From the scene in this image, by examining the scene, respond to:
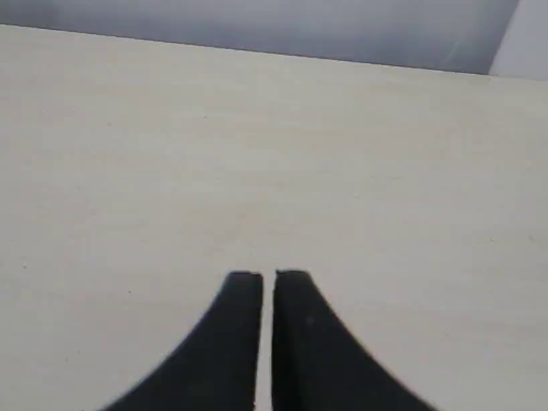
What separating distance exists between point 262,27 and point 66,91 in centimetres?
24.9

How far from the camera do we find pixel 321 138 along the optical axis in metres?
0.53

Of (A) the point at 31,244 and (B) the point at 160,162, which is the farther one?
(B) the point at 160,162

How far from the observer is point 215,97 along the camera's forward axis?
0.57 metres

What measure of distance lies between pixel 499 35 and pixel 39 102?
50.2cm

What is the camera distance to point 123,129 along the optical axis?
1.645ft

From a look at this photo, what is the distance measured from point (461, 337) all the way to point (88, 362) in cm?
20.9

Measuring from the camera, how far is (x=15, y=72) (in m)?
0.56

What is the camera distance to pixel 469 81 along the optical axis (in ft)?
2.23

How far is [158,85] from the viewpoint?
57.5cm

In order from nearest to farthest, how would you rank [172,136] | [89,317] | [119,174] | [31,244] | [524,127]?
[89,317] < [31,244] < [119,174] < [172,136] < [524,127]

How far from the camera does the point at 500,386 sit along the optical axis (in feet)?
1.09

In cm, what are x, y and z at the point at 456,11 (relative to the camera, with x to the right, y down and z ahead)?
(20.3, -21.7, 67.2)

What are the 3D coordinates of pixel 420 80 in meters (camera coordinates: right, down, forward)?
(0.162, -0.138, 0.664)

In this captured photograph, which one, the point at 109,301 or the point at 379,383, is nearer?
the point at 379,383

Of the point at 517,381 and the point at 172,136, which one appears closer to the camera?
the point at 517,381

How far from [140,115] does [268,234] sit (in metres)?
0.19

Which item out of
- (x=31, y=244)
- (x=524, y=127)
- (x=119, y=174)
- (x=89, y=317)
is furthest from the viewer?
(x=524, y=127)

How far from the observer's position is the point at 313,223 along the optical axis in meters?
0.43

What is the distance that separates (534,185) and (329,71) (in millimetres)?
249

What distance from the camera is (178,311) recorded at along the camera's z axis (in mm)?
344

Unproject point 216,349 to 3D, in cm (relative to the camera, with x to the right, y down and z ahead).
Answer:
(-0.8, 2.0, 8.5)

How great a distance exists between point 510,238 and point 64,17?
53.6 cm
